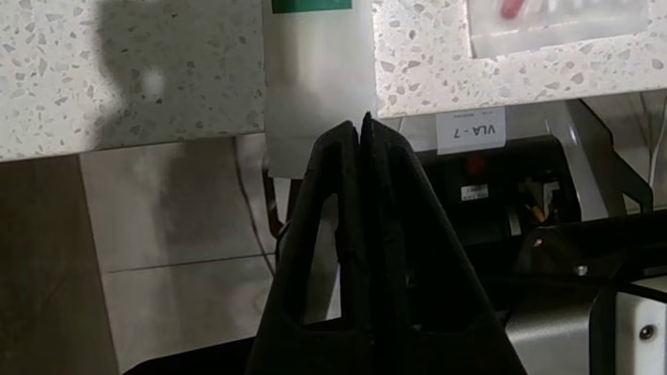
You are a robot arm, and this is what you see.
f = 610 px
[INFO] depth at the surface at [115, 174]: 110.4 cm
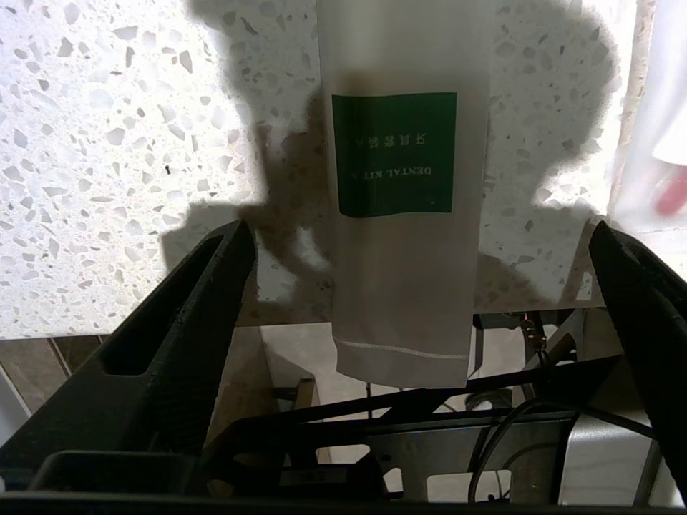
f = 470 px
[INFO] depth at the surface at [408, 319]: 13.0 cm
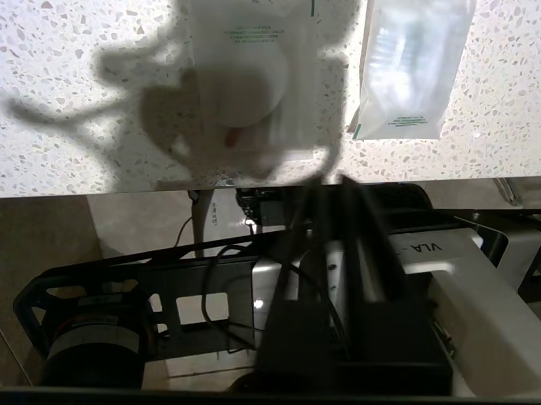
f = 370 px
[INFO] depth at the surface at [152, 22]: 19.0 cm
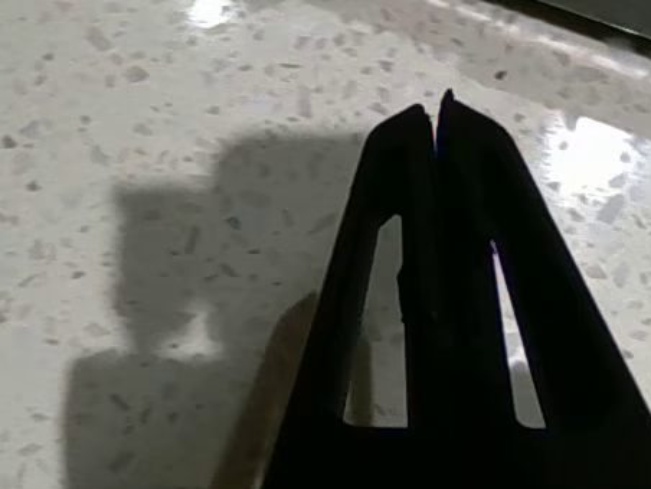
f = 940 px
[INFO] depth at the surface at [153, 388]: 19.7 cm
